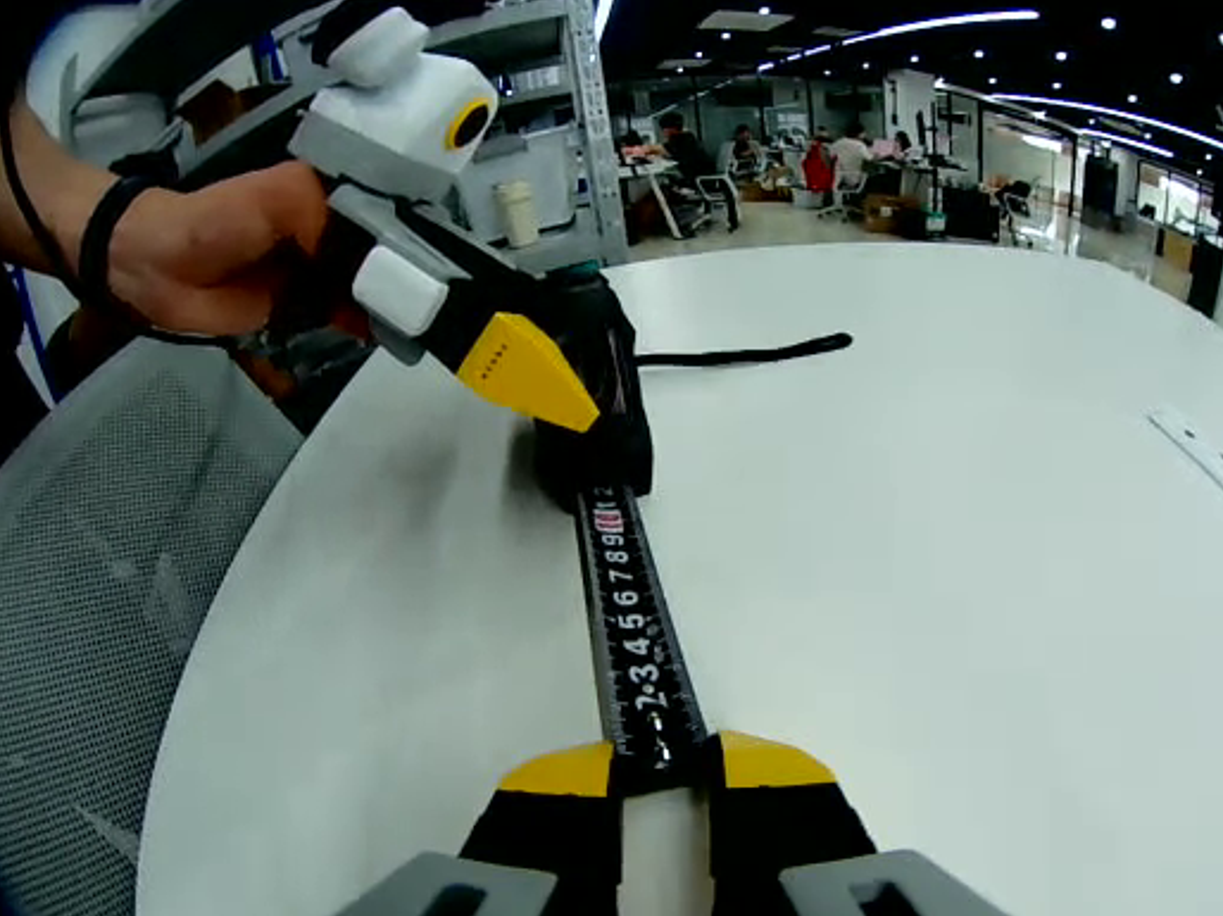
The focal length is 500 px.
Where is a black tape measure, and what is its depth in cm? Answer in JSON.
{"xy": [650, 714], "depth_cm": 12.0}
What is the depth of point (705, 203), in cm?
394.2
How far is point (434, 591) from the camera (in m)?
0.183
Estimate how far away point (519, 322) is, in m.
0.158
